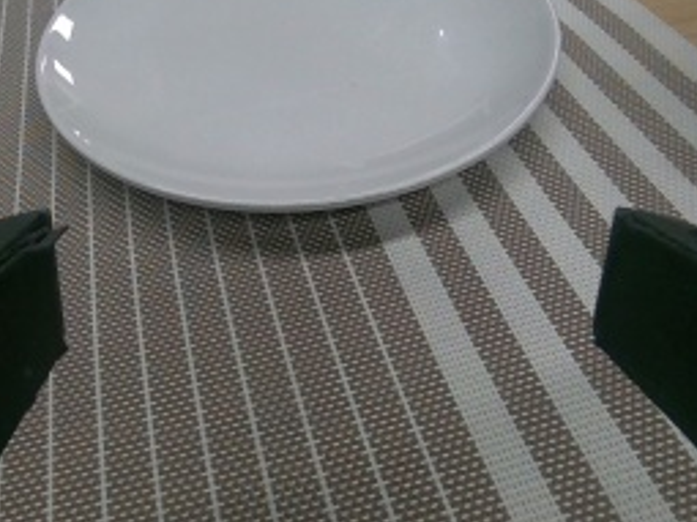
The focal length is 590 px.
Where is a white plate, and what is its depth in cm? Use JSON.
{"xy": [299, 47], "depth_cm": 24.4}
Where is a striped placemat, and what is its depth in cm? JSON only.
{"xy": [299, 392], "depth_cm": 15.3}
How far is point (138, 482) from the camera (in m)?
0.142
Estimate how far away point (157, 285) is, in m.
0.178
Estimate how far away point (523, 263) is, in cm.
17.2
